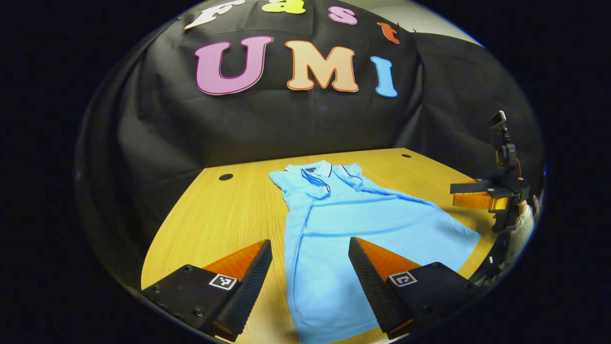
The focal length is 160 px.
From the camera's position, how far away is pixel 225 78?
459 millimetres

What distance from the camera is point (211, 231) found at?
0.850ft

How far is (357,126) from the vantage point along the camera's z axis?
692mm

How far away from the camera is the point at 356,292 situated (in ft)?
0.462

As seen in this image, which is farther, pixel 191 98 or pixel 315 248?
pixel 191 98

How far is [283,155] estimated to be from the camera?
26.85 inches

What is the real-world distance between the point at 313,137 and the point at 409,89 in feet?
2.129

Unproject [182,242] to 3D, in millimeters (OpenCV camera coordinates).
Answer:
(-246, 155, 214)

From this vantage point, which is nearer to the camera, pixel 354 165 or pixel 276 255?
pixel 276 255

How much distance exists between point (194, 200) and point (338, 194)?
39.4 centimetres

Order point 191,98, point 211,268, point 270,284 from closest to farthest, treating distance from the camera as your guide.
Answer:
point 211,268
point 270,284
point 191,98

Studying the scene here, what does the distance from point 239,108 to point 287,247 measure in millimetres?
577

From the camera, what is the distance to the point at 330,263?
0.195 meters

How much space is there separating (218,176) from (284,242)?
424mm

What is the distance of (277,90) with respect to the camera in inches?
21.57

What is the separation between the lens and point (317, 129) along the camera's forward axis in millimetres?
659

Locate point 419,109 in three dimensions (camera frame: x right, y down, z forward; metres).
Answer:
(0.682, -0.436, 0.708)

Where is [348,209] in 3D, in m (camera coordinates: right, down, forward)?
(0.088, 0.087, 0.310)

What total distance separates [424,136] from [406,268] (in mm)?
1048

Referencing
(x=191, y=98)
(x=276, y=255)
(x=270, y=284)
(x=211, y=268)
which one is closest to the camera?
(x=211, y=268)

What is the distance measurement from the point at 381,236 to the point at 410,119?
0.828 metres

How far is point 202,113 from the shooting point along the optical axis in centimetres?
50.6

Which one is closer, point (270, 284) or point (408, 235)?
point (270, 284)
